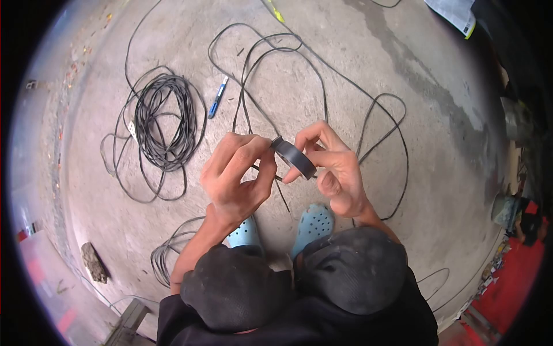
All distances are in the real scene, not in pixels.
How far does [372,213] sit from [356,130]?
0.406 m

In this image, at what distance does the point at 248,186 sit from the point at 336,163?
0.108m

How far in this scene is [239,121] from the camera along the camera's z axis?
0.541m

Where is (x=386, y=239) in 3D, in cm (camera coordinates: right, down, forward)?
(13.3, 8.0, 18.6)

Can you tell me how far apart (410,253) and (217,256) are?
85.1 centimetres

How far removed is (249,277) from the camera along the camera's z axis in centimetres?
16.0

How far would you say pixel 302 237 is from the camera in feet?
1.826

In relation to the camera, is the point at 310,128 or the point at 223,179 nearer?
the point at 223,179

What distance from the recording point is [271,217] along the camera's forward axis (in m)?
0.599

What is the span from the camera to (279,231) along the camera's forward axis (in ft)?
1.981

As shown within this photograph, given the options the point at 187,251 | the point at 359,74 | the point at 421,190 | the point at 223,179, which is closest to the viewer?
the point at 223,179

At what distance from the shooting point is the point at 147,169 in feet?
1.790

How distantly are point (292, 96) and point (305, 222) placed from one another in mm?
409

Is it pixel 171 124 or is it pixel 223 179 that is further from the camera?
pixel 171 124

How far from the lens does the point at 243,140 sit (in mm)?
183

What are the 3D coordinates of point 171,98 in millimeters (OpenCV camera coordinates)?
(-400, -281, 508)

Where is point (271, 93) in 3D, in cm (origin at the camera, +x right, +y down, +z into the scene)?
(-3.1, -26.8, 52.8)

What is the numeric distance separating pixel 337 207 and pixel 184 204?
1.888 feet

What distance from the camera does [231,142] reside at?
0.177m

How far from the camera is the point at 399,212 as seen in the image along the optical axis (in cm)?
61.2

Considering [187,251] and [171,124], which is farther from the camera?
[171,124]

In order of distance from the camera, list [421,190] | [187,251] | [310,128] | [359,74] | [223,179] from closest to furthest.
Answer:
[223,179], [310,128], [187,251], [359,74], [421,190]

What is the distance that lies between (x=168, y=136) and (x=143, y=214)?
349mm
